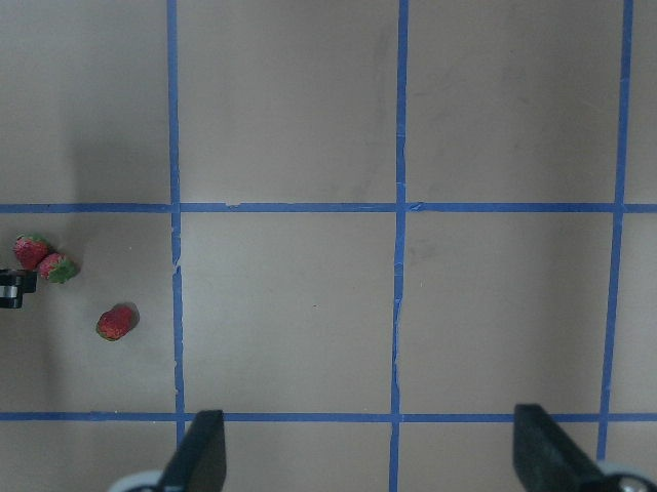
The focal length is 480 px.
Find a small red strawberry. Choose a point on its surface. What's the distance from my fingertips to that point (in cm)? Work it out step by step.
Where the fingertips would meet: at (366, 419), depth ≈ 16.0 cm
Small red strawberry: at (31, 248), depth ≈ 49.8 cm
Forward = object depth − fingertip depth = 49.8 − 16.0 = 33.8 cm
Right of the fingertips ≈ -32.5 cm
Down from the fingertips ≈ -5.7 cm
Straight-line distance = √(forward² + right² + down²) = √(33.8² + (-32.5)² + (-5.7)²) = 47.2 cm
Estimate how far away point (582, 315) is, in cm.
53.0
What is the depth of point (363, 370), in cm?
53.6
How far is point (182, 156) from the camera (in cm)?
51.1
